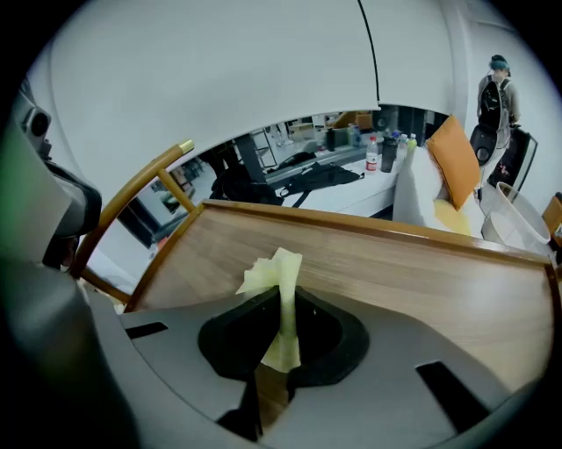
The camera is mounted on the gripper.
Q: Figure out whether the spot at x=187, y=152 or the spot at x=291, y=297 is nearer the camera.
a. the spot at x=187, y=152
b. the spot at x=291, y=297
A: b.
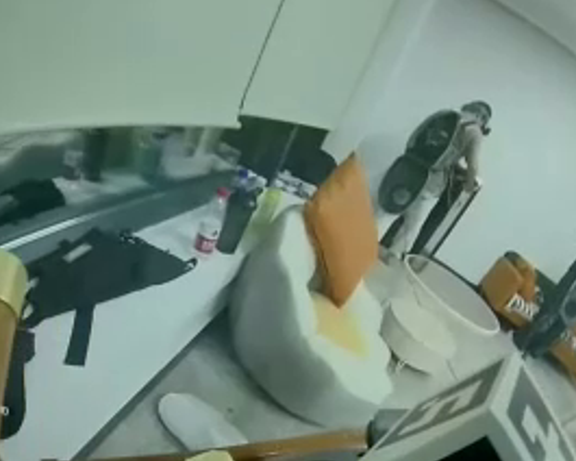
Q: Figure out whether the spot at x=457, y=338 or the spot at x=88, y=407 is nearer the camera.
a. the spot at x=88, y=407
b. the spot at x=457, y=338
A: a.
